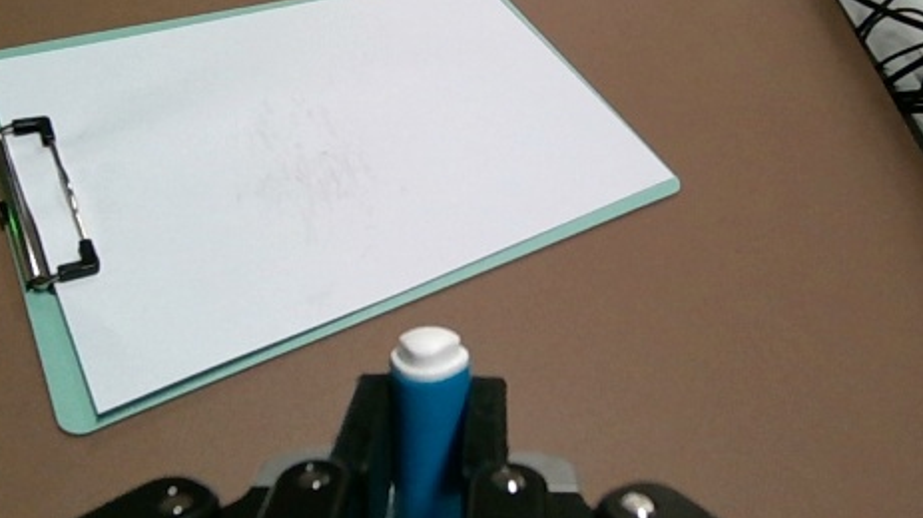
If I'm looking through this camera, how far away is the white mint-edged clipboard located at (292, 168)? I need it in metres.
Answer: 0.37 metres
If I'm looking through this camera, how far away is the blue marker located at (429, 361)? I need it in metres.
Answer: 0.15 metres
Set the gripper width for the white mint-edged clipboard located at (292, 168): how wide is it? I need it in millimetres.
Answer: 297 millimetres
